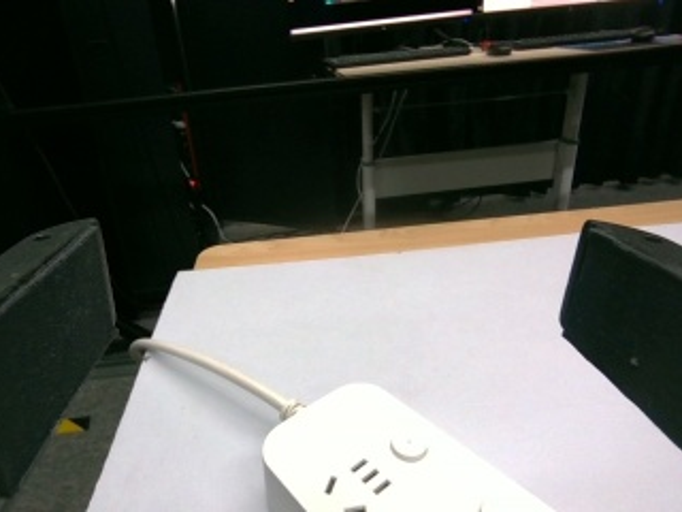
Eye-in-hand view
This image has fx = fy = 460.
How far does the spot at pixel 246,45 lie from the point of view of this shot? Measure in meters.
1.82 m

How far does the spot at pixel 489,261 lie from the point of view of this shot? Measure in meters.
0.41 m

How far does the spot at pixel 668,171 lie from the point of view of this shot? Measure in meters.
2.32 m

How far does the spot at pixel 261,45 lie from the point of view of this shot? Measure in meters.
1.83 m

